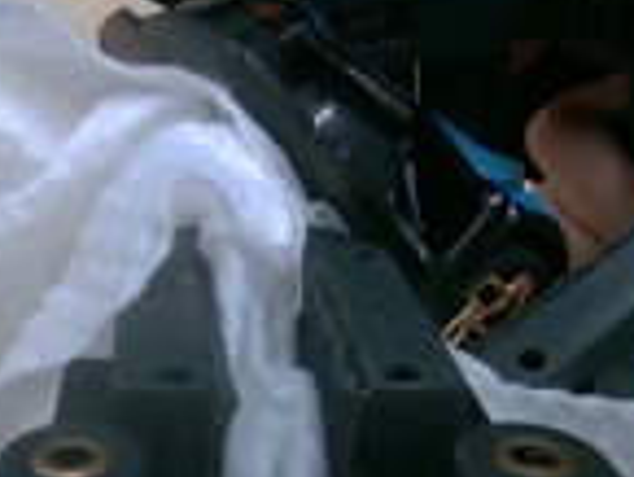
Q1. i need the depth for the point at (400, 256)
A1. 11.7 cm

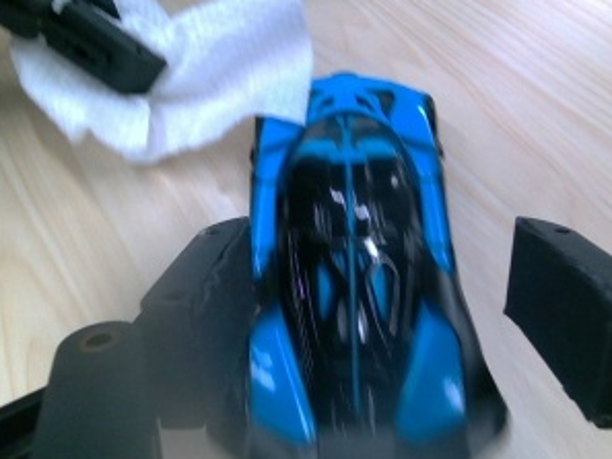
Q2. i need the depth for the toy car located at (349, 274)
A2. 11.8 cm

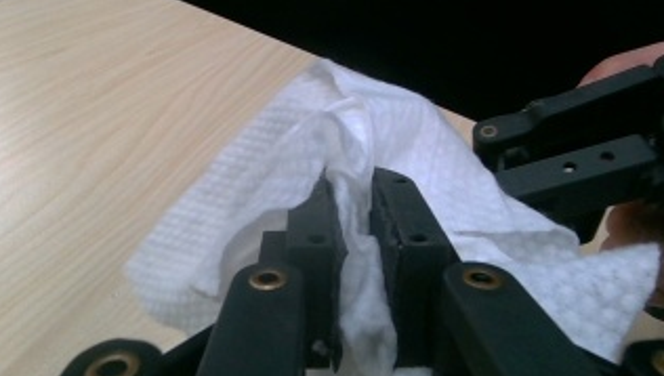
Q3. i need the depth for the crumpled white wipe located at (427, 152)
A3. 11.9 cm

